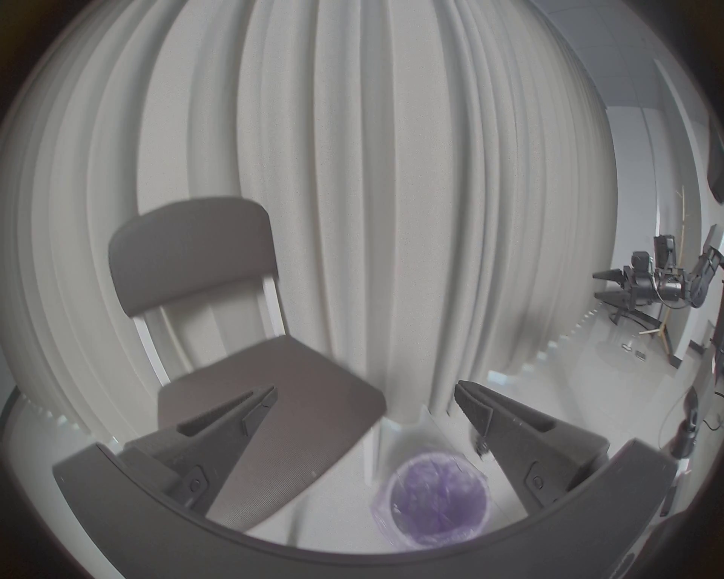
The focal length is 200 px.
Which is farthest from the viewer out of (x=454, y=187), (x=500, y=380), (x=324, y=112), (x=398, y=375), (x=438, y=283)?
(x=500, y=380)

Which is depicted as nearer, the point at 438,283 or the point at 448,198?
the point at 448,198

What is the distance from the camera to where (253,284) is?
0.511 meters

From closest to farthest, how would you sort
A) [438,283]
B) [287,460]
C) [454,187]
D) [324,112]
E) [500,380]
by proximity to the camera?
[287,460] → [324,112] → [454,187] → [438,283] → [500,380]

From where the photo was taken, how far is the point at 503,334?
77.4 cm

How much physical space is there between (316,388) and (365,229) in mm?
312

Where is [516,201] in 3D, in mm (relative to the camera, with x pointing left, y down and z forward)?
(-433, -247, 423)

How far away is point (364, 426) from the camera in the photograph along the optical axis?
26.8 centimetres

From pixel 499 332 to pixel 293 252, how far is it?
0.914 meters

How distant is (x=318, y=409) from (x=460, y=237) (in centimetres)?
52.0

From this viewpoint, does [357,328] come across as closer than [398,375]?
Yes

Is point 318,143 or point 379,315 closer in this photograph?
point 318,143

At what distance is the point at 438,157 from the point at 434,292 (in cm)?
32.8

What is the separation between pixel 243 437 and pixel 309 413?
268 mm

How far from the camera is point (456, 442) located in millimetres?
570

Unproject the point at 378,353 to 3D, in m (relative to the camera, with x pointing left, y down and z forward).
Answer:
(-0.049, 0.173, 0.518)

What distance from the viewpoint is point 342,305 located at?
1.539 feet

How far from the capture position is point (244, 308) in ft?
1.657

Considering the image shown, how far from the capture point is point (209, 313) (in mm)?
425

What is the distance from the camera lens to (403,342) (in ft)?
1.828

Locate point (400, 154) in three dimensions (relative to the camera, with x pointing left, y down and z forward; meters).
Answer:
(-0.094, -0.324, 0.401)

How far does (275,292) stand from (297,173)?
0.320m

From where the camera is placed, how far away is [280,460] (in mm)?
201
